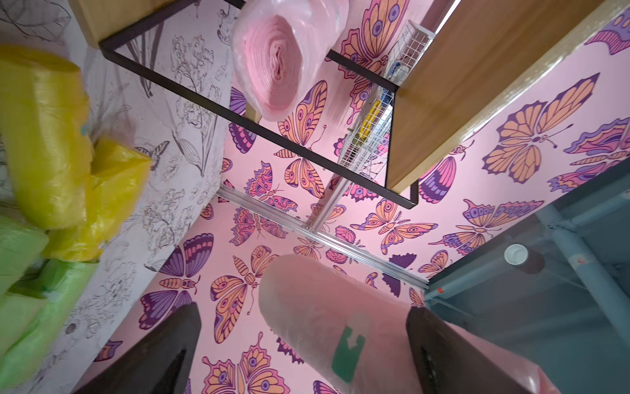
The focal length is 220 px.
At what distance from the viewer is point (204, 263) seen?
70.6cm

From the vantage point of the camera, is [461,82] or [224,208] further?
[224,208]

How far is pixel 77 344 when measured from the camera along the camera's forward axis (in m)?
0.379

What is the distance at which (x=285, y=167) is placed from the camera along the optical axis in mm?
773

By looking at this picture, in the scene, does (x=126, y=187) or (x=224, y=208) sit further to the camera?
(x=224, y=208)

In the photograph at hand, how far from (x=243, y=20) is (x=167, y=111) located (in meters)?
0.332

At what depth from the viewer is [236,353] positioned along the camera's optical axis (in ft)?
1.937

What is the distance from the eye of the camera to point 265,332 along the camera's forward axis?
641 millimetres

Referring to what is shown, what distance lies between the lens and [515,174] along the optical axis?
0.627m

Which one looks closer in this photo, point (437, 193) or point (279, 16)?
point (279, 16)

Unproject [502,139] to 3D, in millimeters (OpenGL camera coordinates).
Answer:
(516, 131, -573)

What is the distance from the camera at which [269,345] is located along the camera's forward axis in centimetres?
62.4

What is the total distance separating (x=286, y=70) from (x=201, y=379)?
68.1 centimetres

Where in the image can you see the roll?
[341, 307]

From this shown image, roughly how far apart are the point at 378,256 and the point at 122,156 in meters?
0.936

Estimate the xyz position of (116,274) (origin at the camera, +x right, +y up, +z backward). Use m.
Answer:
(-0.351, -0.143, -0.413)

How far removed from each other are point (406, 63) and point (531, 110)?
0.339 metres

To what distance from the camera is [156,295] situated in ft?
2.001
